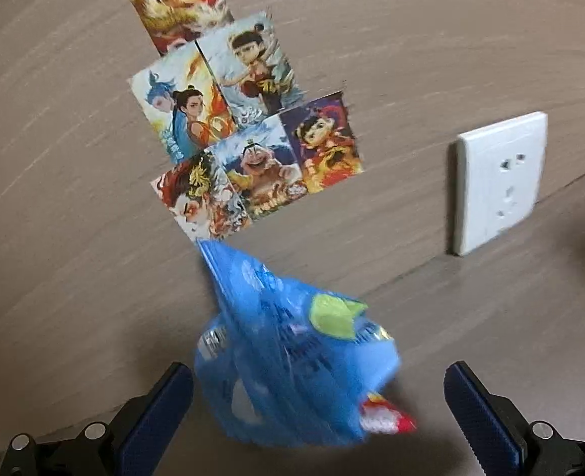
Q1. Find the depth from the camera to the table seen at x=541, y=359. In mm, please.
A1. 114

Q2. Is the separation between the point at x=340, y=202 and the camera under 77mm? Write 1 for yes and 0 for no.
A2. 0

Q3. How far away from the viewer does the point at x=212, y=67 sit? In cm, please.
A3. 9.8

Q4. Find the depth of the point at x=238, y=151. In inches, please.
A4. 4.7

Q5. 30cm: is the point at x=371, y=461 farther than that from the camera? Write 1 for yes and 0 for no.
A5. 0

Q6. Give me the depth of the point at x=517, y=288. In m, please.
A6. 0.151

